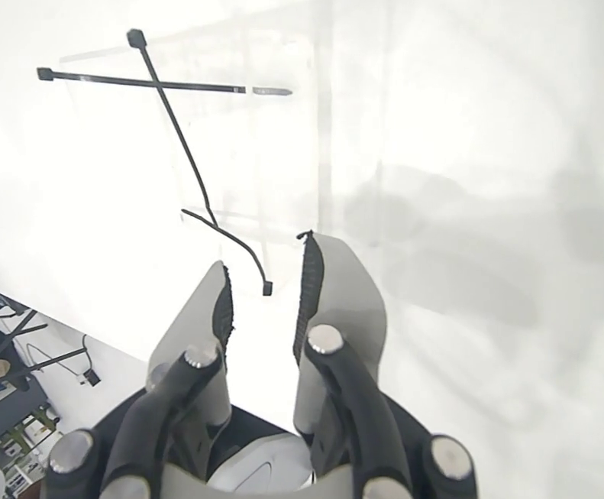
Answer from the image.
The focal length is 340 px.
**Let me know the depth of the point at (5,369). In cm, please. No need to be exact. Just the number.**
236

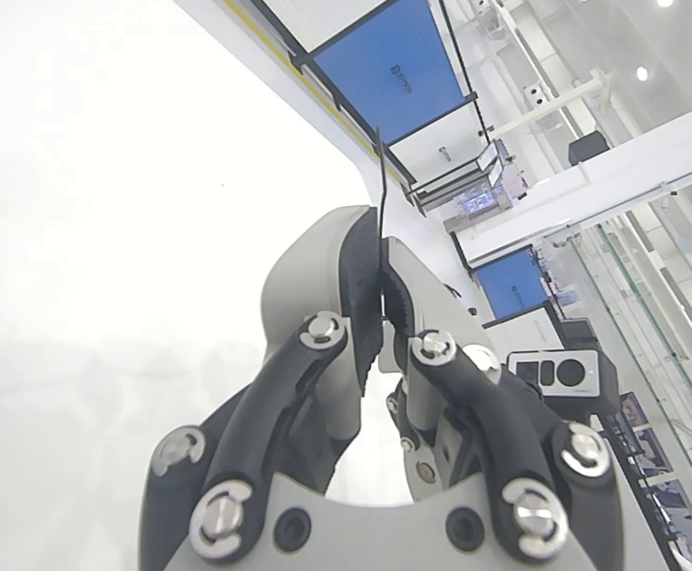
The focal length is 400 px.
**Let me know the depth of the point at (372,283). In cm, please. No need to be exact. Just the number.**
12

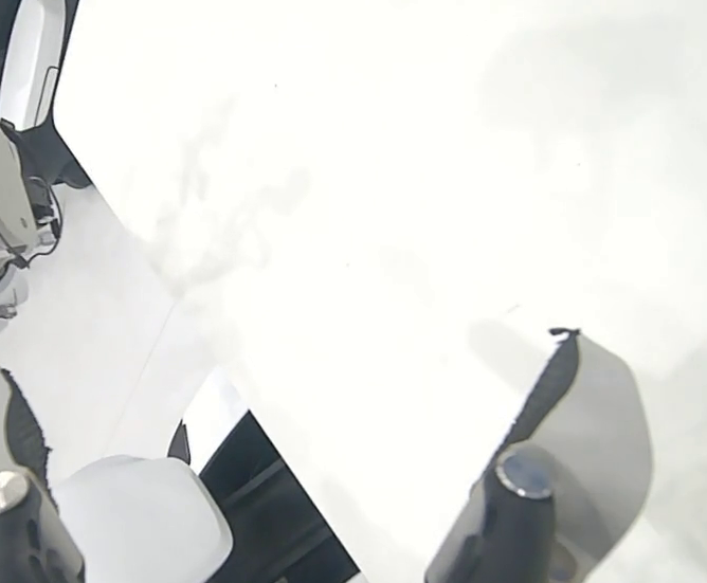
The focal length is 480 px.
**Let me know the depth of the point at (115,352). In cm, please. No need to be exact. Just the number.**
165

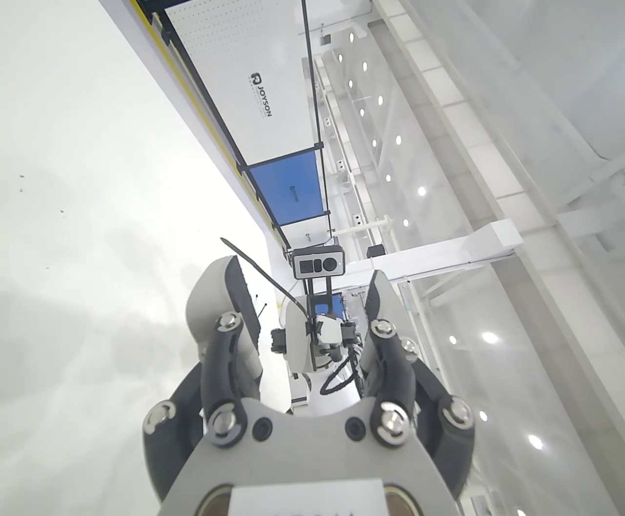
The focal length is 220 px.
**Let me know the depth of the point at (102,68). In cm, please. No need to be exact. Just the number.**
23

